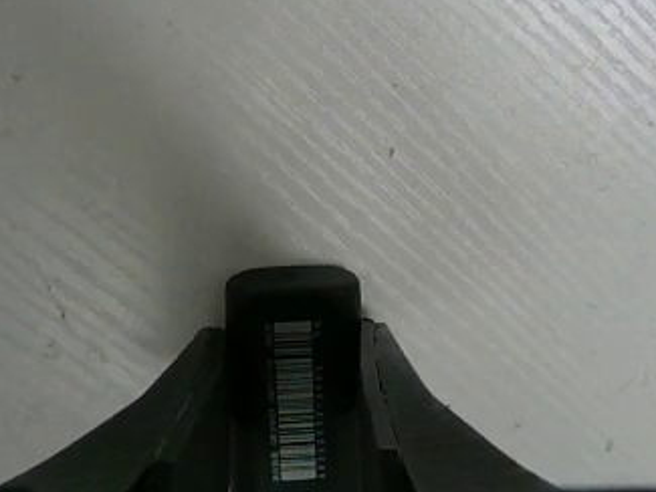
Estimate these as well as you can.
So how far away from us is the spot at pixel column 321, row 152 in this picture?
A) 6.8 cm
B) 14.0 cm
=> B)
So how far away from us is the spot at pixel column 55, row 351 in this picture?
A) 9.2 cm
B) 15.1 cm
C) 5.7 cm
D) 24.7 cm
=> B)
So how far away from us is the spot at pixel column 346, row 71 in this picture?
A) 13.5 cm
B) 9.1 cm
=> A)
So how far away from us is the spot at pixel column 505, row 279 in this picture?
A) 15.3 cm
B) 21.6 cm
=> A)
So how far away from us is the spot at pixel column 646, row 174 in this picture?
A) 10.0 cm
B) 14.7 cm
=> B)
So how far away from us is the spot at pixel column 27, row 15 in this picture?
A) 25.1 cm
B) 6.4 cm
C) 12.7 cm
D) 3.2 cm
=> C)
